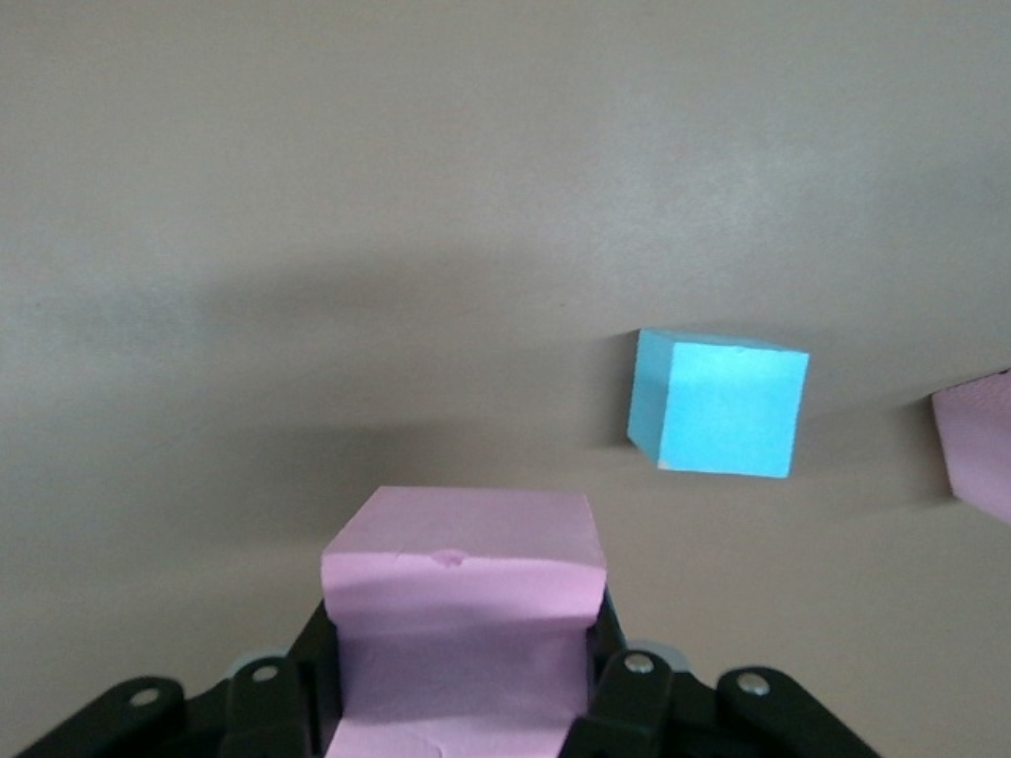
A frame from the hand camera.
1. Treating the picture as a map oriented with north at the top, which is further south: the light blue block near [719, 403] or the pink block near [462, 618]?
The pink block.
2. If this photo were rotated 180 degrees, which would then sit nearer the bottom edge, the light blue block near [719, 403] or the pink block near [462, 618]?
The light blue block.
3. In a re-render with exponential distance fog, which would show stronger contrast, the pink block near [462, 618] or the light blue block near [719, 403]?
The pink block.
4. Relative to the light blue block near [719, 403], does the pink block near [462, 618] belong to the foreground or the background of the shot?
The foreground.
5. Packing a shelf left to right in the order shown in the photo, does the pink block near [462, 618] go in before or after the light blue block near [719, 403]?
Before.
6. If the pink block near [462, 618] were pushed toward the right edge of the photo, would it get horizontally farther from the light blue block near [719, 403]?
No.
